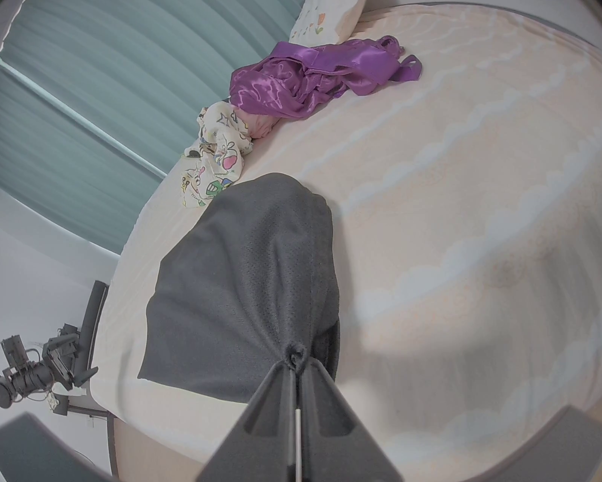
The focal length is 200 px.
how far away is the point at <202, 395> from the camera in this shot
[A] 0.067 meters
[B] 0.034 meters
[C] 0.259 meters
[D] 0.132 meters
D
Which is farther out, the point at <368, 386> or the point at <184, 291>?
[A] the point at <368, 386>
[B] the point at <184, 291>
B
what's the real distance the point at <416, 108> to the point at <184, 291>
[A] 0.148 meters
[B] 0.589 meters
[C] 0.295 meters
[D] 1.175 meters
C
